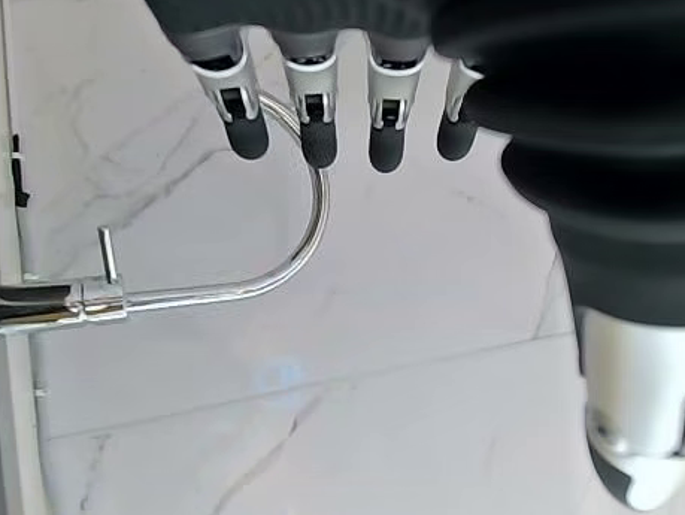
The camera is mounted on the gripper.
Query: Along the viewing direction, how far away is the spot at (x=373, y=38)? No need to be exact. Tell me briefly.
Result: The camera is 0.11 m from the spot at (x=373, y=38).
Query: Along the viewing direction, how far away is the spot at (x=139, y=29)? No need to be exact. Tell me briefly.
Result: The camera is 0.61 m from the spot at (x=139, y=29).
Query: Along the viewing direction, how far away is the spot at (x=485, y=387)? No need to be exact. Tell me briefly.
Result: The camera is 0.70 m from the spot at (x=485, y=387).
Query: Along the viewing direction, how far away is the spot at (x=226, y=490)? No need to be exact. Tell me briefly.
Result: The camera is 0.57 m from the spot at (x=226, y=490).
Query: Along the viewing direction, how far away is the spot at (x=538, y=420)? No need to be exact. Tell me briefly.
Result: The camera is 0.72 m from the spot at (x=538, y=420).
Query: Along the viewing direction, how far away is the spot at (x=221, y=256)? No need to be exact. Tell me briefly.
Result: The camera is 0.60 m from the spot at (x=221, y=256).
